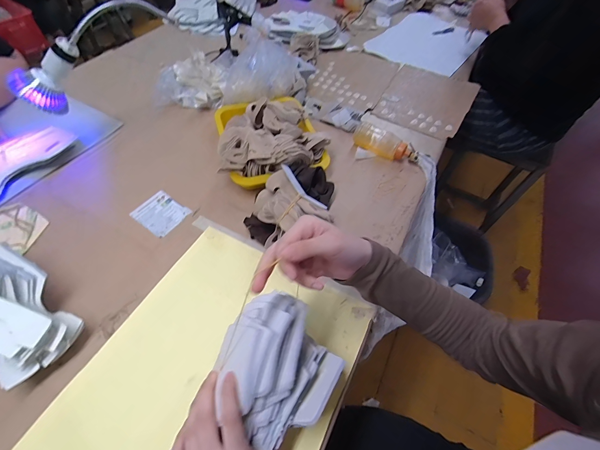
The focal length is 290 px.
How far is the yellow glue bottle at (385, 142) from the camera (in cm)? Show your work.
Edges: (354, 131), (417, 160)
Real size ≈ 14.9 cm
Size in the image = √((417 - 354)² + (160 - 131)²) = 69 px
Distance from the camera = focal length · real size / size in the image = 290 · 14.9 / 69 = 62.6 cm
